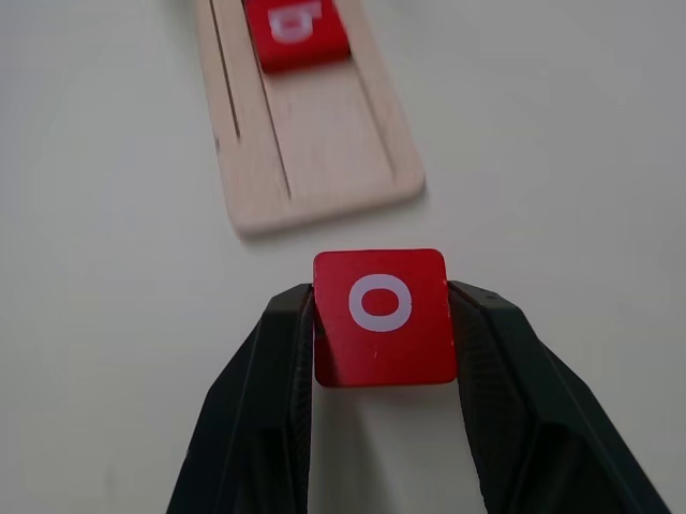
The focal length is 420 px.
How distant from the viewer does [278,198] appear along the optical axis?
0.133m

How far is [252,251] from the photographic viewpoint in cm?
13.5

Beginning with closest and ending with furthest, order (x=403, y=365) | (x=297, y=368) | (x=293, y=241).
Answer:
(x=297, y=368) → (x=403, y=365) → (x=293, y=241)

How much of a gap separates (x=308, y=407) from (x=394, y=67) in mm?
132

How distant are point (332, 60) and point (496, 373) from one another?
0.125 m

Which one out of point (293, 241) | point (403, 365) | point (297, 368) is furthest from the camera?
point (293, 241)

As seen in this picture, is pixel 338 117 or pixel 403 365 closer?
pixel 403 365

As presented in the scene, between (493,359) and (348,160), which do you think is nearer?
(493,359)

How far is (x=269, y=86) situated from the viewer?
0.147 m

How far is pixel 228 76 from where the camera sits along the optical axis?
14.9 centimetres

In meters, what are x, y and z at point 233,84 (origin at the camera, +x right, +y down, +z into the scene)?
(-0.037, -0.061, 0.147)

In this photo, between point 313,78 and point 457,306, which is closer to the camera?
point 457,306

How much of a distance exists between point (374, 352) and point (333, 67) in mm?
107

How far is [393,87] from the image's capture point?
0.515 ft

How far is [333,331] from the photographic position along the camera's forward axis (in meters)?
0.094

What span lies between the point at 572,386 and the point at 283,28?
14.3 cm

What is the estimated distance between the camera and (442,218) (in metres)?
0.139

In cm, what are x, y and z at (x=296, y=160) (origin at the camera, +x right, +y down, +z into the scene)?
(-1.4, -3.2, 13.8)

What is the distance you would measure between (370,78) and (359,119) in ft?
0.053

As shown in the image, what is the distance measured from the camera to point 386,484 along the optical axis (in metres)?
0.110

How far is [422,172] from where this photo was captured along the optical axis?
0.137 m

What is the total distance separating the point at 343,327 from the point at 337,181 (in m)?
0.058

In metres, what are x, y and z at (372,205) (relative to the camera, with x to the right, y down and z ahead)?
(0.011, -0.017, 0.135)
